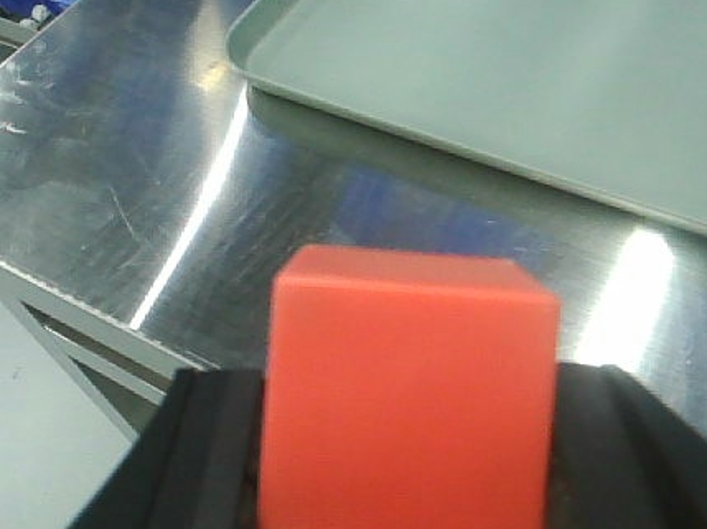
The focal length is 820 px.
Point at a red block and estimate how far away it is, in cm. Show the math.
Location: (412, 366)
Edge pixels: (265, 400), (551, 421)
Size in the image = sqrt((551 - 265)**2 + (421 - 400)**2) = 287 px
Physical size ~ 3.3 cm
Distance from the camera = focal length * physical size / size in the image = 820 * 3.3 / 287 = 9.4 cm
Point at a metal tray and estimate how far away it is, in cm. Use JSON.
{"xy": [689, 55], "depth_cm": 39.5}
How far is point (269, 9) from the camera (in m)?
0.45
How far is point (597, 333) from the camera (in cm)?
31.6
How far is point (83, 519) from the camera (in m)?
0.08
